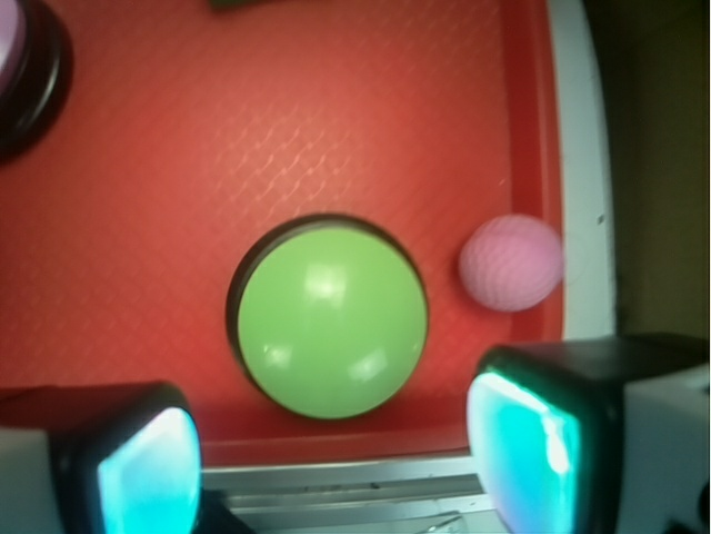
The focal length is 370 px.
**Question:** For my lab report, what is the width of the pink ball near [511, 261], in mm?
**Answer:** Looks like 42 millimeters.

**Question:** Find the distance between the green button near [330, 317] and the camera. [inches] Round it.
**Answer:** Maybe 5 inches.

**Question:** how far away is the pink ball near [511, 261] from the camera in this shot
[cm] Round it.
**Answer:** Approximately 14 centimeters.

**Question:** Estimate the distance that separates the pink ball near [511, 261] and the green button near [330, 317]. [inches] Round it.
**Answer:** They're about 3 inches apart.

